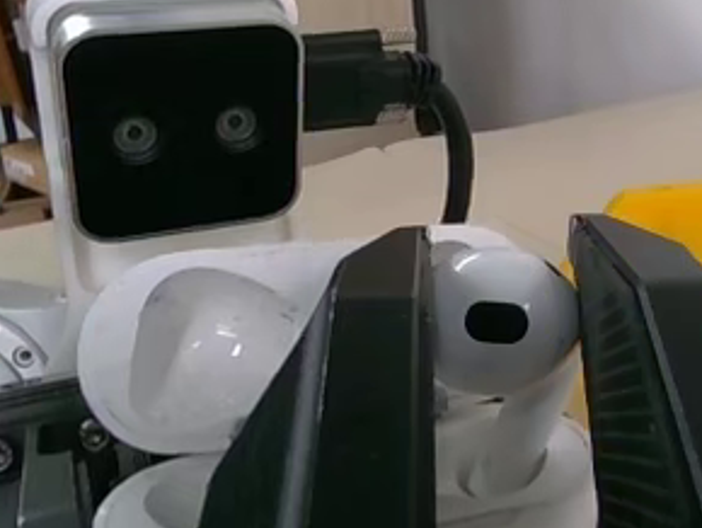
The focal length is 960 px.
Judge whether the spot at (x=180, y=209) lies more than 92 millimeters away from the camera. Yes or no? yes
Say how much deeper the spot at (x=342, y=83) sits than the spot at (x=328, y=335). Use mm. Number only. 116
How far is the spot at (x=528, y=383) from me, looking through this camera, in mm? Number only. 94
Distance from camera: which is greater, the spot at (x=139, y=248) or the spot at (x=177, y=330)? spot at (x=139, y=248)
